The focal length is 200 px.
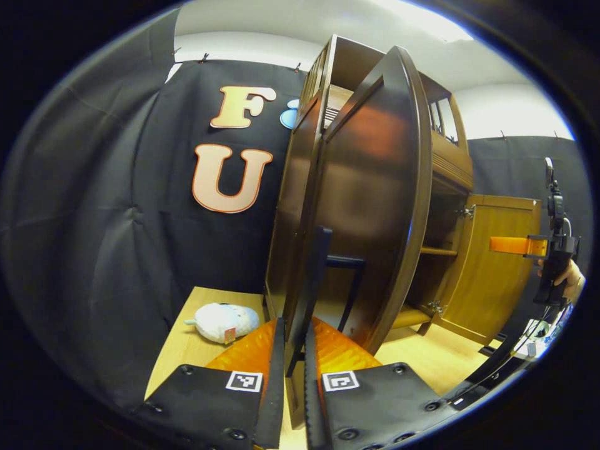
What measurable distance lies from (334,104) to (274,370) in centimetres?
47.6

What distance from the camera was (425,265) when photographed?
64.9 cm

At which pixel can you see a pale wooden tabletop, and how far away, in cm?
(187, 349), 34.4 cm

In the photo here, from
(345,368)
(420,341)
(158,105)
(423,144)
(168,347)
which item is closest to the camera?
(345,368)

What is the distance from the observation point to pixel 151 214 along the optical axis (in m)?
0.682

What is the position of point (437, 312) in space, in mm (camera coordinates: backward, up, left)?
(-509, -341, -480)

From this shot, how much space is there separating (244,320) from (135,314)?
0.615 m

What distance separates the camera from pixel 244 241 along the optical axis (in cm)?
82.1

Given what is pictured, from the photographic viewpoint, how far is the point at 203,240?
781 millimetres

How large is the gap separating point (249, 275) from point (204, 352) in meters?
0.505

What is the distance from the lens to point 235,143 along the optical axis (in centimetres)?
75.1

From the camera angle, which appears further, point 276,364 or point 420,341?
point 420,341

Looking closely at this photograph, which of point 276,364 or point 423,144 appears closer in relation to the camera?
point 276,364

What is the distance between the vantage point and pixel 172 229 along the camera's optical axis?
0.744 meters

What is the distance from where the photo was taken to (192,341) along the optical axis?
38.5cm

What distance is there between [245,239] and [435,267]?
2.514 feet

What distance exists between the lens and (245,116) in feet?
2.463

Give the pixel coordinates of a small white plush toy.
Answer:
(223, 322)

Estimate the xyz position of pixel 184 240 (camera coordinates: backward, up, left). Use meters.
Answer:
(-0.764, -0.078, 0.503)
